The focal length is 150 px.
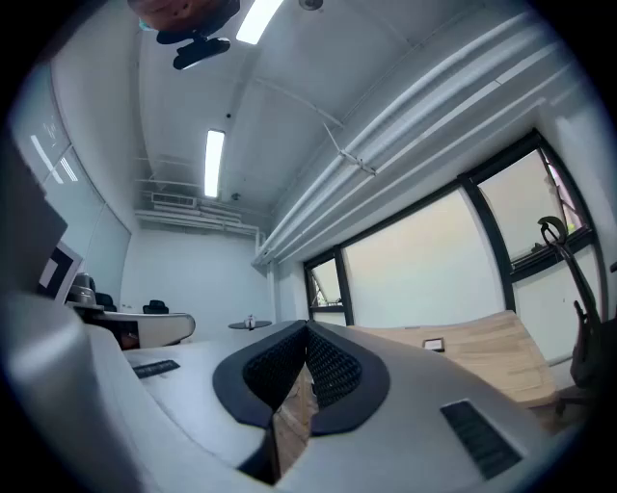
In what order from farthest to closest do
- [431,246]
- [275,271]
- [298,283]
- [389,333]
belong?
[275,271]
[298,283]
[431,246]
[389,333]

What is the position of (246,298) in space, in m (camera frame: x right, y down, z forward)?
(-1.271, 1.054, 2.679)

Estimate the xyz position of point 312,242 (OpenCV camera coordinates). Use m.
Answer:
(0.040, -0.044, 2.048)

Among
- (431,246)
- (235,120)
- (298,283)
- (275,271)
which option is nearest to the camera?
(431,246)

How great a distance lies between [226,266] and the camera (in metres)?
2.69

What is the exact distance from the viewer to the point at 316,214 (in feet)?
5.09

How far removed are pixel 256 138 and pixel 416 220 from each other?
2201 mm

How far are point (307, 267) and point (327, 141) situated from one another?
2040 millimetres

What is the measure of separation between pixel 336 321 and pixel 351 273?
27.76 inches

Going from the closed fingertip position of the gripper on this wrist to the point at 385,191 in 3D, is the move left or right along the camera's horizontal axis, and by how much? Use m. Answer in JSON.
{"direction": "right", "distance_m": 0.659}

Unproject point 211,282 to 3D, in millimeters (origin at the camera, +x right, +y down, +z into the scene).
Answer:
(-1879, 714, 2431)

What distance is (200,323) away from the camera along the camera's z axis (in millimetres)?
2052

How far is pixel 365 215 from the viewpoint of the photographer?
132.3cm

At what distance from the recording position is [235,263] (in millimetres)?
2828

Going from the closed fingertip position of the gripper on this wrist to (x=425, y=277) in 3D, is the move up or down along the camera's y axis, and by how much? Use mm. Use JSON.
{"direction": "down", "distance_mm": 233}

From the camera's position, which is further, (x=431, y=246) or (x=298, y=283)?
(x=298, y=283)

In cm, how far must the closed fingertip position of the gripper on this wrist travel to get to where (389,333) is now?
107.3

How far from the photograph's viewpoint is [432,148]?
791 millimetres

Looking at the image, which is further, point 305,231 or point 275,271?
point 275,271

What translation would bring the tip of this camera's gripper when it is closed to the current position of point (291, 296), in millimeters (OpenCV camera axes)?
(-305, 811, 2276)

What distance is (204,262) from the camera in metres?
2.49

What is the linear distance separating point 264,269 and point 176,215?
2063mm

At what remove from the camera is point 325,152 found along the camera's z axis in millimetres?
1808

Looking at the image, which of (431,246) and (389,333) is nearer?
(389,333)

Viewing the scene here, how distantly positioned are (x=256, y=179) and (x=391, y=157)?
7.245 ft

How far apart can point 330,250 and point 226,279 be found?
2.10m

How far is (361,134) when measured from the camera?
2.549 feet
